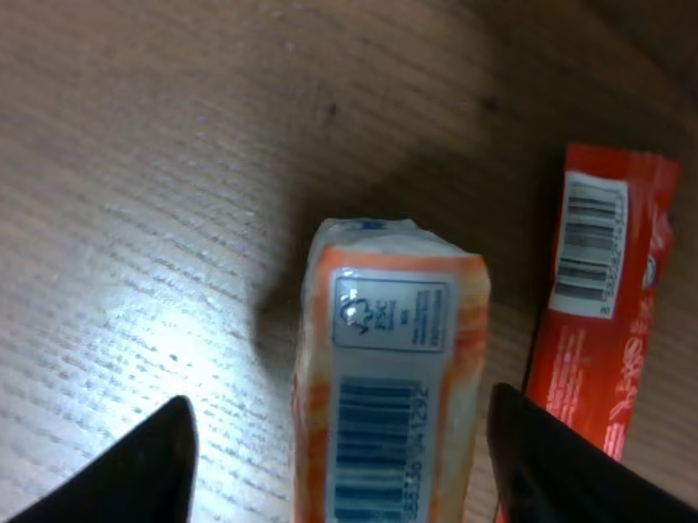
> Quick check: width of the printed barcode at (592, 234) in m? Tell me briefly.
The printed barcode at (592, 234): about 0.014 m.
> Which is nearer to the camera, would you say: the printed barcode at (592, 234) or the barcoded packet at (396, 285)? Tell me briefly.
Closer: the barcoded packet
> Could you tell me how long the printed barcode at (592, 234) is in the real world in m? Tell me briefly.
Around 0.032 m long.
